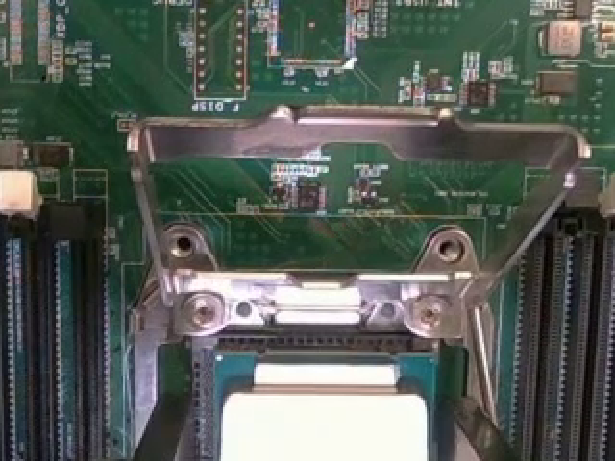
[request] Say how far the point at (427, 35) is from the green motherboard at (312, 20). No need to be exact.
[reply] ~24 millimetres
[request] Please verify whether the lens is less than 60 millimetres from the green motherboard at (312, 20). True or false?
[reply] False
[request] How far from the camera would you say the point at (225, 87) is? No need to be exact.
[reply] ~152 millimetres
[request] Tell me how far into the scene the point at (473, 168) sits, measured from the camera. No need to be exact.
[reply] ~159 millimetres
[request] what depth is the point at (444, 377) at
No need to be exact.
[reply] ~163 millimetres
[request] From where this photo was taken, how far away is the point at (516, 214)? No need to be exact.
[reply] ~146 millimetres
